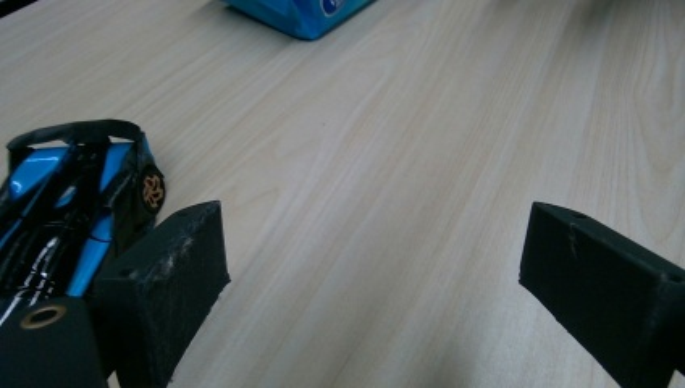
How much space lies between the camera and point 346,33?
27.0cm

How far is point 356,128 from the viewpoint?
20.7 centimetres

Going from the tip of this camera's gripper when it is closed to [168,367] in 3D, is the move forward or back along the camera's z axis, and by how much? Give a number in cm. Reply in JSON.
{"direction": "back", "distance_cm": 4.7}

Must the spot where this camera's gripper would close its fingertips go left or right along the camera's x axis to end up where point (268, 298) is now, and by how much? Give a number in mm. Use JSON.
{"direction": "left", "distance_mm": 41}

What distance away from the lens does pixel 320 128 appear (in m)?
0.209

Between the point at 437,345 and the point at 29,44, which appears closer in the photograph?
the point at 437,345

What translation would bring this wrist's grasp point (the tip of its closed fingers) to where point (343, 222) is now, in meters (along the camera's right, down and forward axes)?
(-0.009, 0.006, 0.056)

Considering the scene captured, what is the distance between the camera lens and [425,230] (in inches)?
6.44

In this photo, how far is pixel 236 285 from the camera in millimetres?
154

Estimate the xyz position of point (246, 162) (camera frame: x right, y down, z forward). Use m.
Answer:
(-0.054, -0.018, 0.197)

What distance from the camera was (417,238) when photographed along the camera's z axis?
0.530ft

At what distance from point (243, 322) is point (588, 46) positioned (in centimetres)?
27.6

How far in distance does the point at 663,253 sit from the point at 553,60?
141mm

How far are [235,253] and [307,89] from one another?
12.2cm

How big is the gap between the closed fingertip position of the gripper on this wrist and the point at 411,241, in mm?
54

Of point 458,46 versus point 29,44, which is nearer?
point 458,46

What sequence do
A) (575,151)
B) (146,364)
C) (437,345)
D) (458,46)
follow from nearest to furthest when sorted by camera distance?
(146,364), (437,345), (575,151), (458,46)

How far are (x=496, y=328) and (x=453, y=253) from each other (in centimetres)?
3.5

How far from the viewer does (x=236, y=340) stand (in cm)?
14.0

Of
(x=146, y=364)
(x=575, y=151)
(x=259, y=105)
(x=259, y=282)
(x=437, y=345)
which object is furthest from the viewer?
(x=259, y=105)

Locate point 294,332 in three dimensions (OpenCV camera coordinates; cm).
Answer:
(-1.9, 5.5, 14.1)

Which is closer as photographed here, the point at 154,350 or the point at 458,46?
the point at 154,350

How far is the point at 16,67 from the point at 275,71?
0.217 metres

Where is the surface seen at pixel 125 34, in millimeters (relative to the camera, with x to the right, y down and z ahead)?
(-185, -136, 297)

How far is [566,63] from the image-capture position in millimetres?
229

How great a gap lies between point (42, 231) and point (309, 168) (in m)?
0.118

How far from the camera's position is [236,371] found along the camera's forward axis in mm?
134
